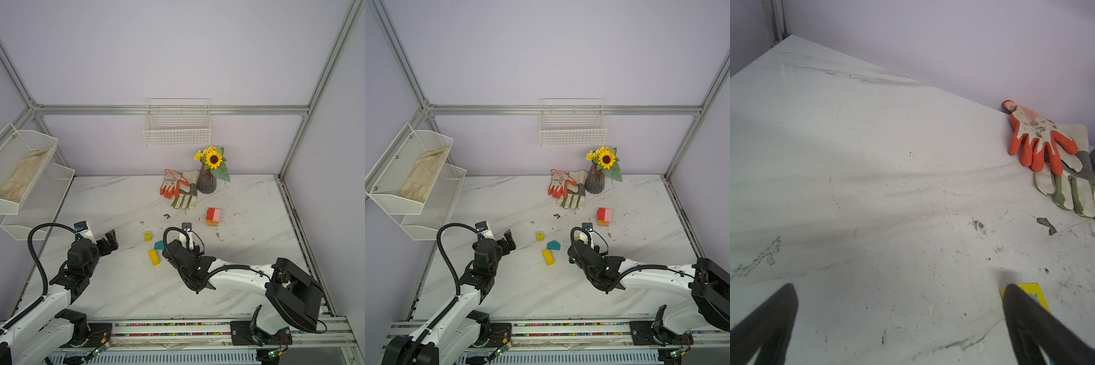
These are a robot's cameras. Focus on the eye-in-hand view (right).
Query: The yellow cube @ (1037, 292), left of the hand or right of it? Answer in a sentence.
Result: To center on the yellow cube @ (1037, 292), the arm must translate right.
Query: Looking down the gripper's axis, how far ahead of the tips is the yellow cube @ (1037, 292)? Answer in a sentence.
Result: Only counting the approach direction, the yellow cube @ (1037, 292) is forward of the fingertip plane by 7.8 cm.
